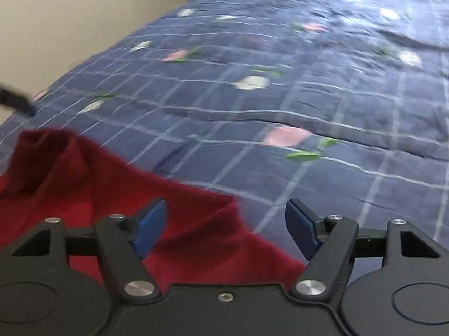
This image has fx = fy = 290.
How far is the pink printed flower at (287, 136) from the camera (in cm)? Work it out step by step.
True size ≈ 4.8 cm
Opposite edges: (266, 136), (309, 136)
Size in pixels = 309 − 266 = 43 px
Depth = focal length × true size ÷ size in pixels = 290 × 4.8 ÷ 43 = 32.4 cm
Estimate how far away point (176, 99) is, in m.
0.45
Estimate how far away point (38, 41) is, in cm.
118.8
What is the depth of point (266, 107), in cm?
37.2
